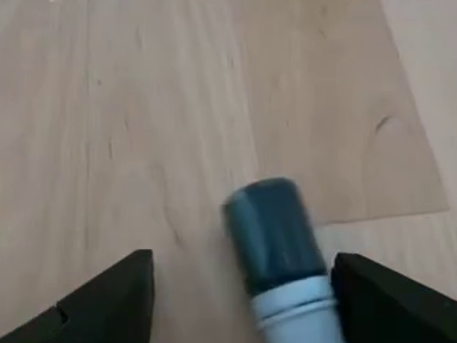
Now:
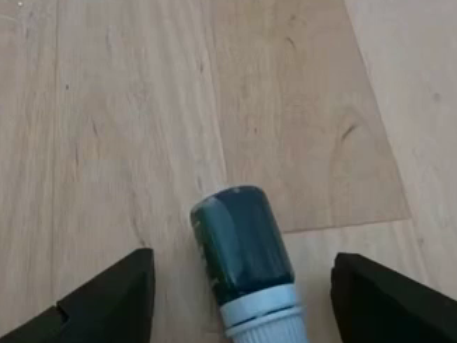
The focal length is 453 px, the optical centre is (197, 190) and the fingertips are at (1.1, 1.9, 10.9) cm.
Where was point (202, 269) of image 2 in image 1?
[233, 261]
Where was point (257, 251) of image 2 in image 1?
[286, 244]
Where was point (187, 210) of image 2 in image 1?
[218, 202]
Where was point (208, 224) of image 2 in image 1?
[237, 217]
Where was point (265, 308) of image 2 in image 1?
[295, 301]
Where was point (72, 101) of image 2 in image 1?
[104, 96]
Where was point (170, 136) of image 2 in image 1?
[201, 128]
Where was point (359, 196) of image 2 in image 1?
[394, 188]
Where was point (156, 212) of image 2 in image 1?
[188, 203]
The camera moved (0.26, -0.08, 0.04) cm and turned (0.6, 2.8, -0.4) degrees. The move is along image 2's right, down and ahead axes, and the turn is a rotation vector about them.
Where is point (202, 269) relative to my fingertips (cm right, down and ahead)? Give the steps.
In image 1: (233, 261)
Lens distortion: small
Corrected for the turn = (233, 261) rotated by (-0.6, -2.8, 0.4) degrees = (210, 266)
Shift in x = 210 − 202 = 8 px, too small to triangulate
Depth by eye ≈ 11.2 cm
Right of the camera = (x − centre x) × depth ÷ focal length = (202 − 197) × 11.2 ÷ 453 = 0.1 cm
Down from the camera = (y − centre y) × depth ÷ focal length = (269 − 190) × 11.2 ÷ 453 = 2.0 cm
Offset = (right, down, depth) − fingertips = (0.1, 2.0, 11.2) − (1.1, 1.9, 10.9) = (-1.0, 0.1, 0.3) cm
Is that point where the fingertips would close? yes
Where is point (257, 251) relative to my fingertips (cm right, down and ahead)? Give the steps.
In image 1: (286, 244)
Lens distortion: small
Corrected for the turn = (286, 244) rotated by (-0.6, -2.8, 0.4) degrees = (263, 249)
Shift in x = 263 − 257 = 6 px, too small to triangulate
Depth by eye ≈ 9.8 cm
Right of the camera = (x − centre x) × depth ÷ focal length = (257 − 197) × 9.8 ÷ 453 = 1.3 cm
Down from the camera = (y − centre y) × depth ÷ focal length = (251 − 190) × 9.8 ÷ 453 = 1.3 cm
Offset = (right, down, depth) − fingertips = (1.3, 1.3, 9.8) − (1.1, 1.9, 10.9) = (0.2, -0.6, -1.1) cm
Is that point where the fingertips would close? yes
